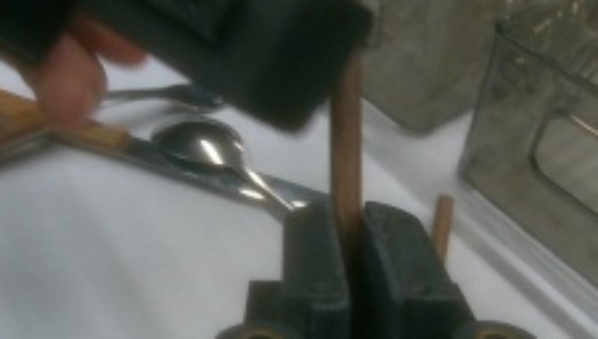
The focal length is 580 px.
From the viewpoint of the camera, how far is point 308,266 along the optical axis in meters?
0.08

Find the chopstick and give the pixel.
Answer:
(345, 141)

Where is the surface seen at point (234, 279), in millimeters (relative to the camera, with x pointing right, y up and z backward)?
(-25, -43, -223)

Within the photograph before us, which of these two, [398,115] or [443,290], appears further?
[398,115]

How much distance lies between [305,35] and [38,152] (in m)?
0.23

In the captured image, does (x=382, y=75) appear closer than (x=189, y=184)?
No

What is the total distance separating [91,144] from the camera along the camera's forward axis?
10.60 inches

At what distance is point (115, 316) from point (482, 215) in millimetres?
158

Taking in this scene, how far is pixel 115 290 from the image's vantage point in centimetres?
21.9

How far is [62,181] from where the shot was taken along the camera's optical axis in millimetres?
258

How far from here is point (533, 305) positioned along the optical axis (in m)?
0.22

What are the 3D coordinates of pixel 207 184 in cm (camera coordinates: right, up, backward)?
(-4.1, -0.7, -25.9)

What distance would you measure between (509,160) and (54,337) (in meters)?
0.19

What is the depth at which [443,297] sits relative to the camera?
71 millimetres

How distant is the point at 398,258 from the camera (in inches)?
3.16

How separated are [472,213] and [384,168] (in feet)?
0.15

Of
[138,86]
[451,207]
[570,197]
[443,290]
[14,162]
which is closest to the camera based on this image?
[443,290]

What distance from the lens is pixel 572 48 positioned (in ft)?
0.88

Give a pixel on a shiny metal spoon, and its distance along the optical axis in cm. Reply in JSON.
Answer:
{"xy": [199, 144], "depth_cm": 27.1}
